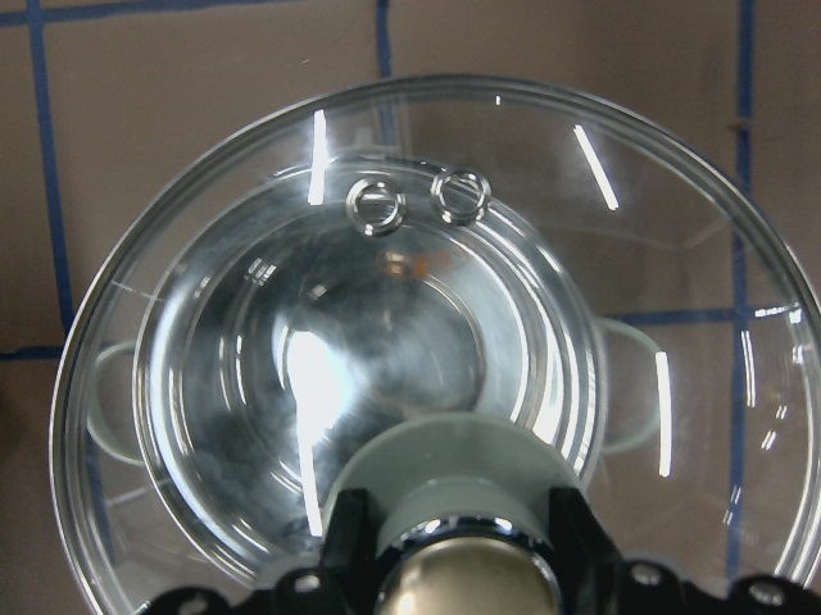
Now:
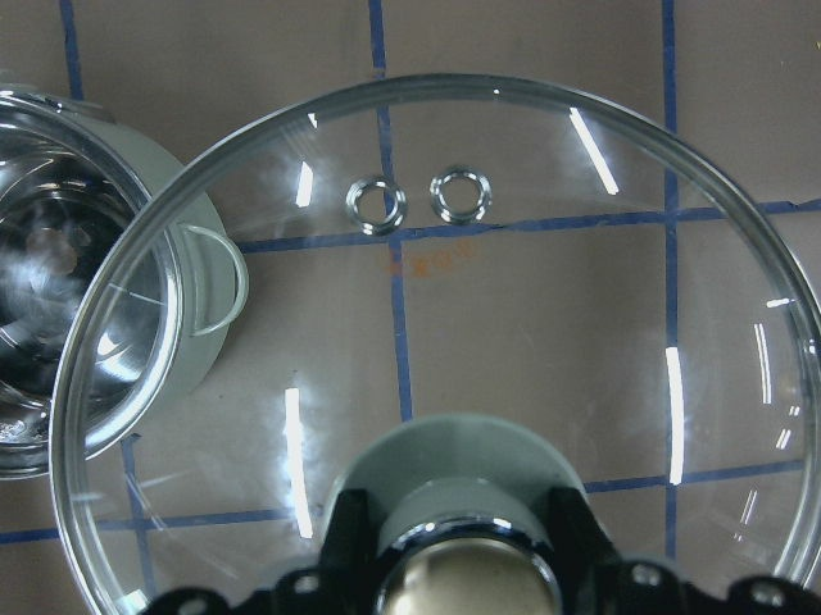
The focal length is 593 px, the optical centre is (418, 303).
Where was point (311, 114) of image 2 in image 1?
moved
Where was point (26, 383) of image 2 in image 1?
hidden
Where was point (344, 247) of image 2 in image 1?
[685, 326]
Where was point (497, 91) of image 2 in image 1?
moved
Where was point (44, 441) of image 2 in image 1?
hidden
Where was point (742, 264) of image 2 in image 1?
out of view
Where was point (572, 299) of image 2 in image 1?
out of view
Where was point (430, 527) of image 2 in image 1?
moved
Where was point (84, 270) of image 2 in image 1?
hidden
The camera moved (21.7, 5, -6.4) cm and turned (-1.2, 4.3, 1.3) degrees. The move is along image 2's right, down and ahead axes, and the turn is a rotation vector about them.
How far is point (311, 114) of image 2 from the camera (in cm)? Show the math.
Match in image 1: it moved, so can't triangulate
Estimated depth ≈ 17.6 cm
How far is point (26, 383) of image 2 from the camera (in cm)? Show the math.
Match in image 1: hidden, so can't triangulate
Estimated depth ≈ 44.3 cm
